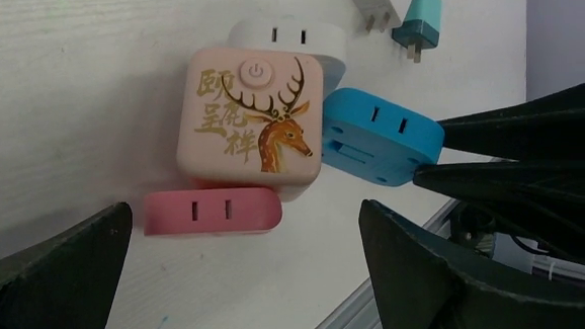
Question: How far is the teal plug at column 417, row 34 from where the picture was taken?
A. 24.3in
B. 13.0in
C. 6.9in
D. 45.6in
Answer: B. 13.0in

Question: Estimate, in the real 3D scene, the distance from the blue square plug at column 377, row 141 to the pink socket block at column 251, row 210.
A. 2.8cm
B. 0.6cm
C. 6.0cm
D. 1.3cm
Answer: C. 6.0cm

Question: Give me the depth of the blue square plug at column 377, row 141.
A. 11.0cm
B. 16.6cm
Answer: B. 16.6cm

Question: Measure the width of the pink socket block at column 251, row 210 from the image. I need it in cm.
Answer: 1.6cm.

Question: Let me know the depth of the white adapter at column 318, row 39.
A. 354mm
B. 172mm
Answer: B. 172mm

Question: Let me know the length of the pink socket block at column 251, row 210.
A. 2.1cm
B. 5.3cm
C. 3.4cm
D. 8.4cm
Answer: B. 5.3cm

